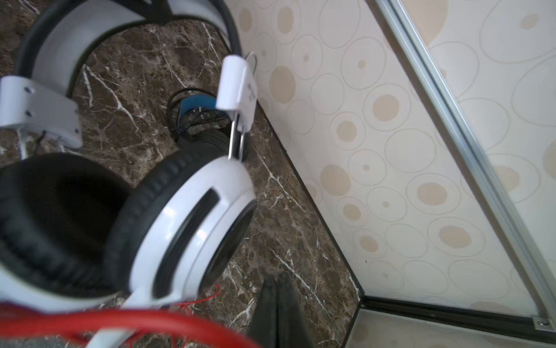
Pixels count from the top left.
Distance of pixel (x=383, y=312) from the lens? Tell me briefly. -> Pixel (x=383, y=312) sits about 65.2cm away.
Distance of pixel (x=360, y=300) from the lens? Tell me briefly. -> Pixel (x=360, y=300) sits about 67.9cm away.
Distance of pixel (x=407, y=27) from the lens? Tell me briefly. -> Pixel (x=407, y=27) sits about 36.7cm away.
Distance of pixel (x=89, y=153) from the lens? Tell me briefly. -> Pixel (x=89, y=153) sits about 36.3cm away.
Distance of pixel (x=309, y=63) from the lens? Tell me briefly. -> Pixel (x=309, y=63) sits about 54.6cm away.
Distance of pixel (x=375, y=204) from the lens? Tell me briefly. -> Pixel (x=375, y=204) sits about 57.3cm away.
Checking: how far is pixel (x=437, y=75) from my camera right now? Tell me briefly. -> Maybe 36.5cm.
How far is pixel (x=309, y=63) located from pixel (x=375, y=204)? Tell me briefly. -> 42.2cm
